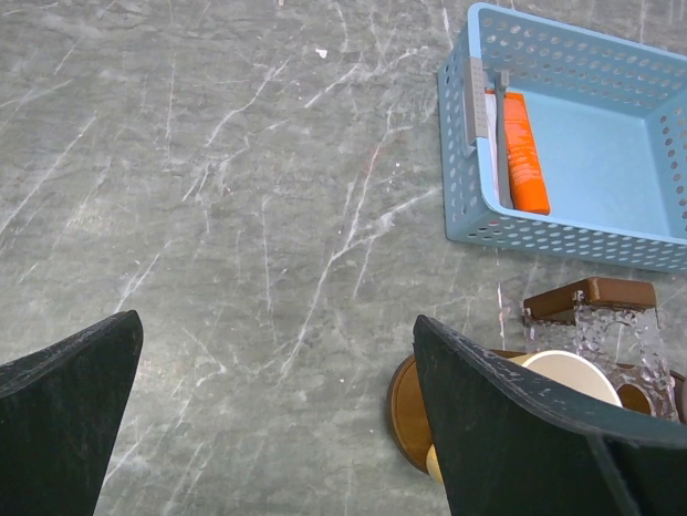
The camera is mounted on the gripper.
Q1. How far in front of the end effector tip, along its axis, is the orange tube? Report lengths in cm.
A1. 26.9 centimetres

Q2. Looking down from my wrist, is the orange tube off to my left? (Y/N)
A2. N

